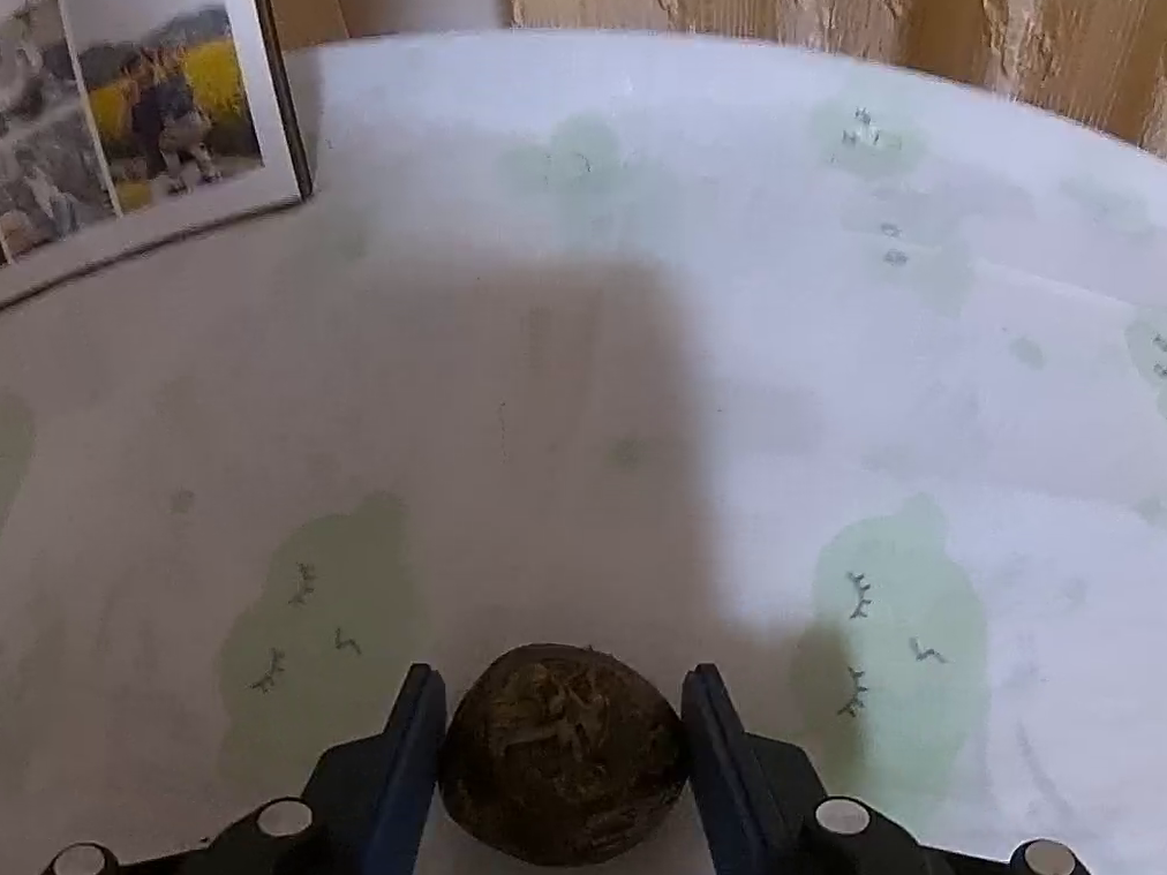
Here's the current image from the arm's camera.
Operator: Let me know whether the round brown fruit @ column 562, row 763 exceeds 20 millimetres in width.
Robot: yep
